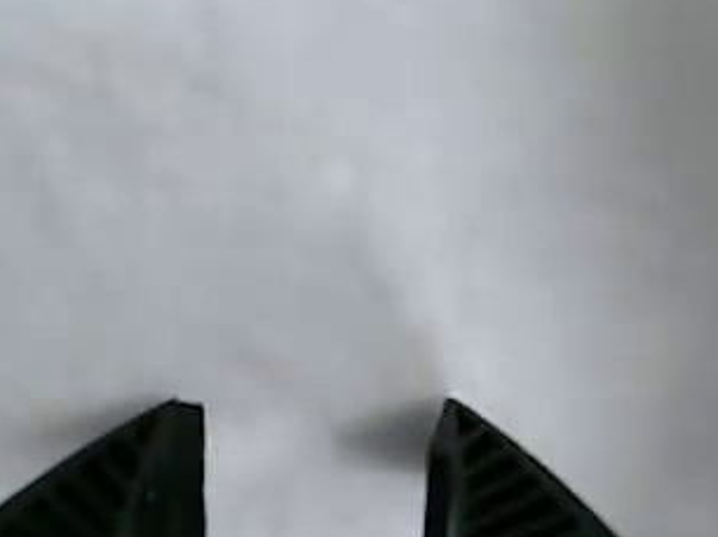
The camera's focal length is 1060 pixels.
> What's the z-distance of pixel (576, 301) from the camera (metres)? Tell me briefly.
The estimated depth of pixel (576, 301) from the camera is 0.133 m.
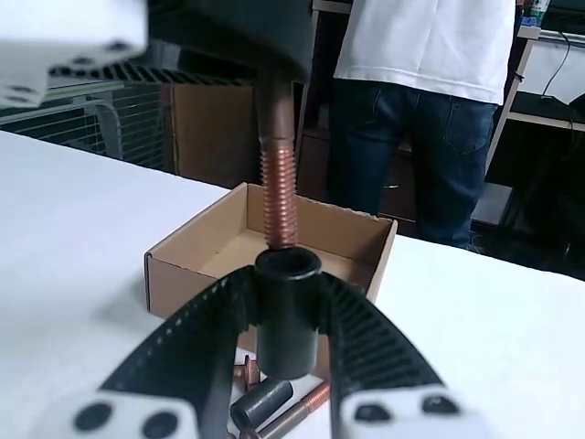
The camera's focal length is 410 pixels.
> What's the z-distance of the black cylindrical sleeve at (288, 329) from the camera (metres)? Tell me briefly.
The estimated depth of the black cylindrical sleeve at (288, 329) from the camera is 0.126 m.
